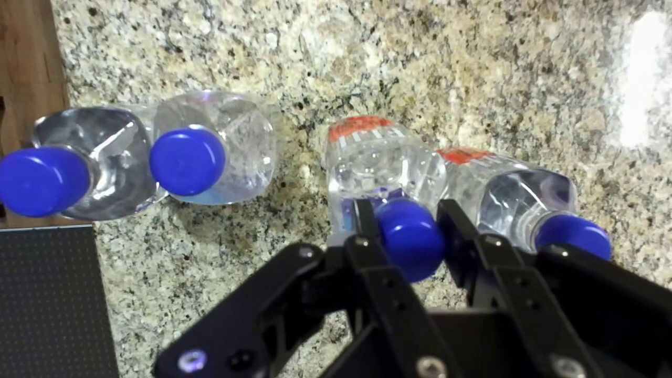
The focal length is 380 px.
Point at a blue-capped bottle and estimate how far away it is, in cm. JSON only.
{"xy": [213, 159], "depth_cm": 16.3}
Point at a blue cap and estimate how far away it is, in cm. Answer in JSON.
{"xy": [45, 179], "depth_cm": 16.3}
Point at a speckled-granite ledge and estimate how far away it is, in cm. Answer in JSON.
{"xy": [533, 79], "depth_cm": 35.1}
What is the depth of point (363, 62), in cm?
33.6
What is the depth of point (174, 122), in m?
0.20
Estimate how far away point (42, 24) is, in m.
1.08
